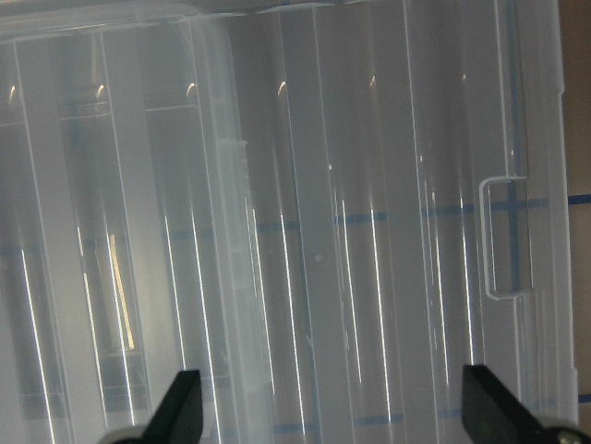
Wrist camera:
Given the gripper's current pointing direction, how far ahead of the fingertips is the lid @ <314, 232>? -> 32.8 centimetres
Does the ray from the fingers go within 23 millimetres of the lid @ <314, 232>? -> yes
